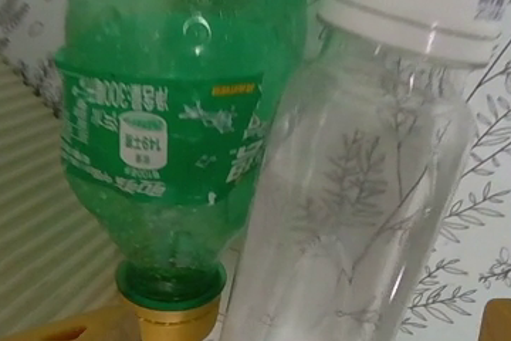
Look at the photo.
1. In the wrist-mounted camera's picture, how far above or below the tool's aim does the green bottle at pixel [192, 22] appear? I need it in centimetres. A rough figure will do.
4 up
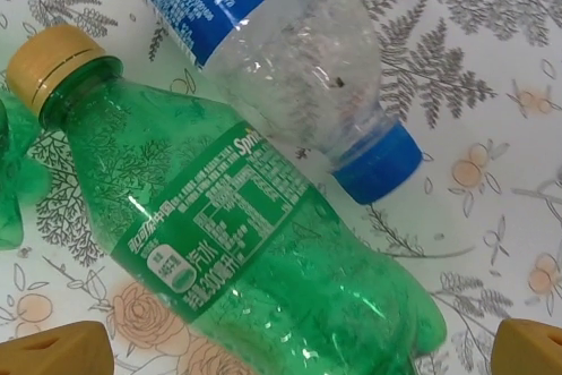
2. In the wrist-mounted camera's picture, how far above or below the tool's aim does the yellow cap at pixel [54, 66] appear? I need it in centimetres. A rough figure will do.
4 up
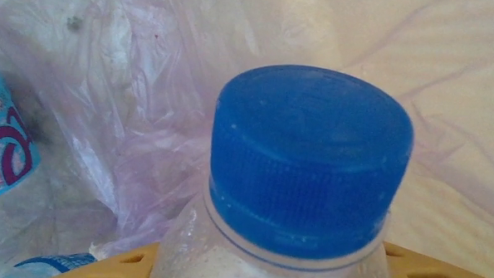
3. In the wrist-mounted camera's picture, how far above or below the tool's aim does the blue cap at pixel [310, 161] appear? I need it in centimetres. A rough figure will do.
5 up
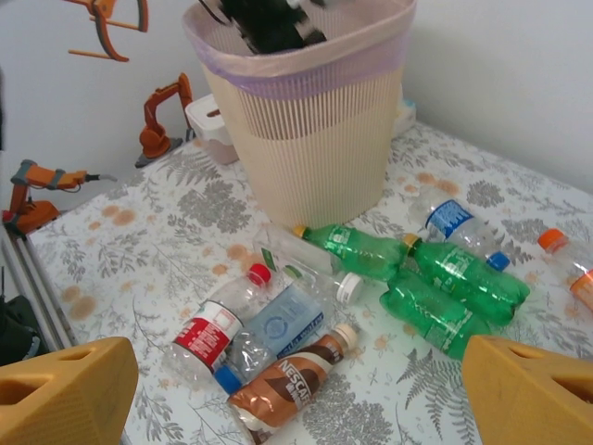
4. In the wrist-mounted camera's picture, how far above or below the tool's aim does the brown coffee bottle at pixel [291, 386] appear? I need it in centimetres. A rough figure will do.
25 down
